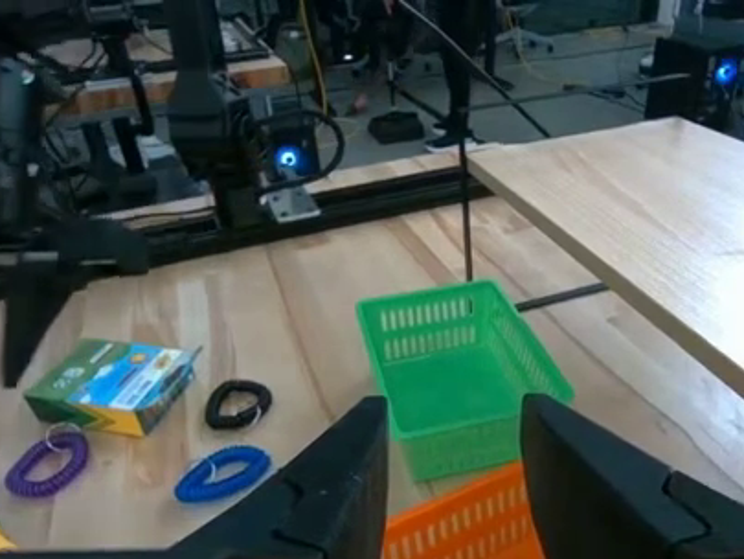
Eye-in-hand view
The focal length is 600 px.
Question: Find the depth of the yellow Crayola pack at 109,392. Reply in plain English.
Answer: Seen from the camera, the yellow Crayola pack at 109,392 lies at a depth of 43.5 cm.

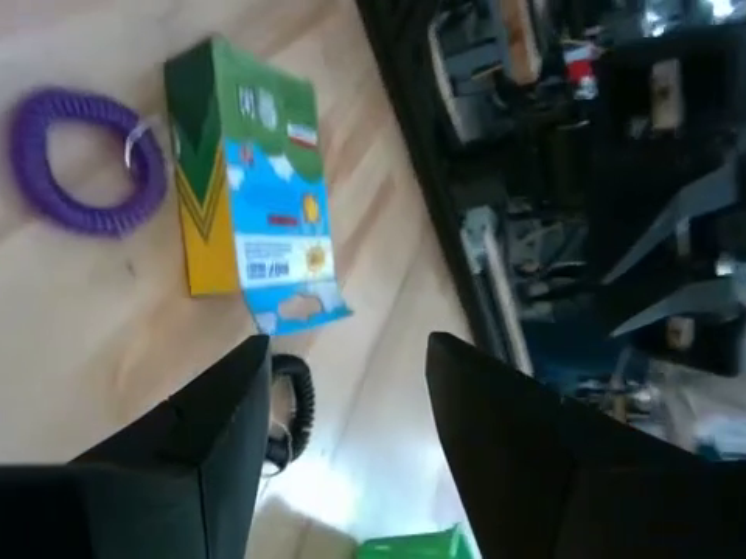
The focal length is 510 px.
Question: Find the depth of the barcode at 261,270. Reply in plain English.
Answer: Seen from the camera, the barcode at 261,270 lies at a depth of 19.6 cm.

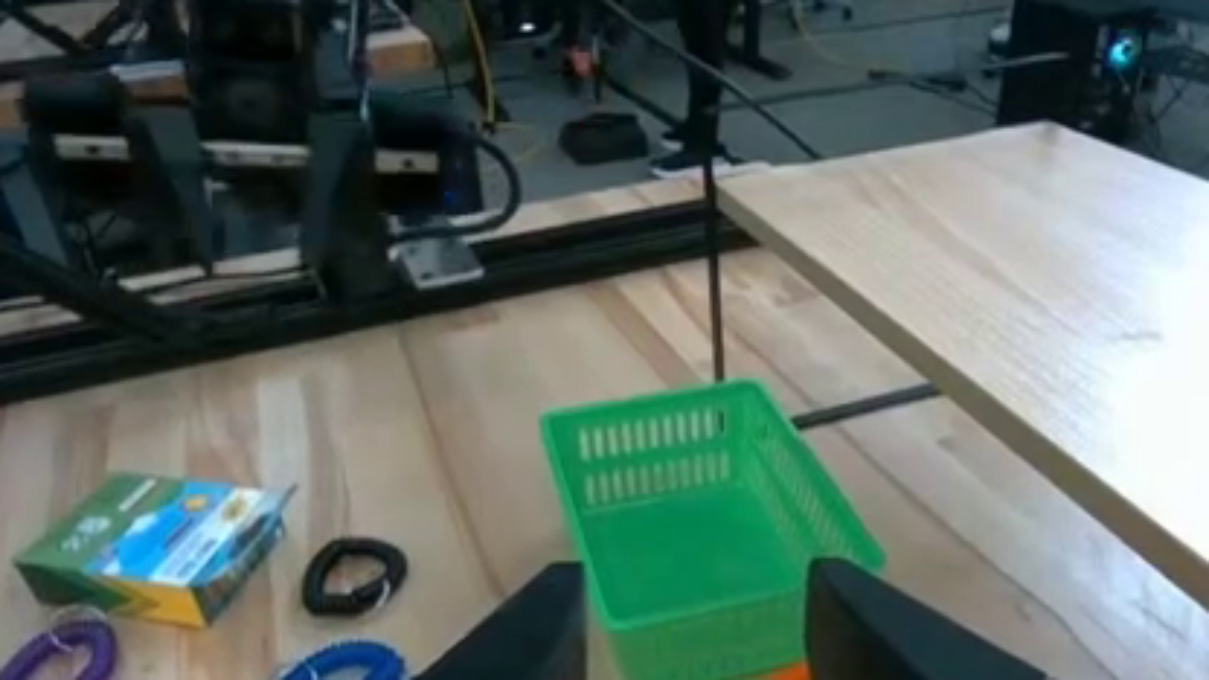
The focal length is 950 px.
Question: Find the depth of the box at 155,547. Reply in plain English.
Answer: Seen from the camera, the box at 155,547 lies at a depth of 44.0 cm.

